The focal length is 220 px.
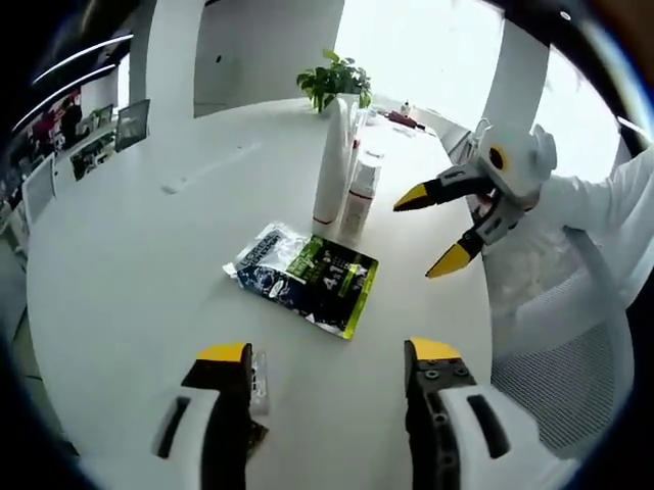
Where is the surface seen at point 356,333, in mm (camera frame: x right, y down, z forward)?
(26, 90, 206)

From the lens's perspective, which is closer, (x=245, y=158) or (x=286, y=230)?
(x=286, y=230)

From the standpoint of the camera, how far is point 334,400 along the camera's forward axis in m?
0.153

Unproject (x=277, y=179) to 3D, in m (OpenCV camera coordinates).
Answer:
(-0.103, -0.127, 0.395)

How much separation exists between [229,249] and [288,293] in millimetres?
102

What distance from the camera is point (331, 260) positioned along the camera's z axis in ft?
0.863

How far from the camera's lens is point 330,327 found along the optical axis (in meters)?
0.204

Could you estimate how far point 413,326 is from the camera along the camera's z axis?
8.62 inches

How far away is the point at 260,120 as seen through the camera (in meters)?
0.735

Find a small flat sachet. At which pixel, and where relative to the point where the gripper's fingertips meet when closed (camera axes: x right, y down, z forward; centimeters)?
[261,383], offset (-5.8, 7.1, 2.9)

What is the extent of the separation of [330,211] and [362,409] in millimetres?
219

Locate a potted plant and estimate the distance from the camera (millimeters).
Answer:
(335, 80), 761 millimeters

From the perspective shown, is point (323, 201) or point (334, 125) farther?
point (323, 201)

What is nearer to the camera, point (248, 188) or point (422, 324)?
point (422, 324)

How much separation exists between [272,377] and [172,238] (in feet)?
0.765

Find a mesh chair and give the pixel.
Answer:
[572,357]

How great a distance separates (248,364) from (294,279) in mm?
148

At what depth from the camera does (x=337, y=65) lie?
77.3cm

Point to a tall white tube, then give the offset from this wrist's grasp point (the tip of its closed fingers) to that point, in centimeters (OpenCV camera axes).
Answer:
(332, 163), offset (0.5, -13.5, 8.9)

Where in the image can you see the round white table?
(133, 265)

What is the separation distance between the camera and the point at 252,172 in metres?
0.404

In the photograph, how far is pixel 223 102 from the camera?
239.4 cm

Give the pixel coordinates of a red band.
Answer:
(361,192)
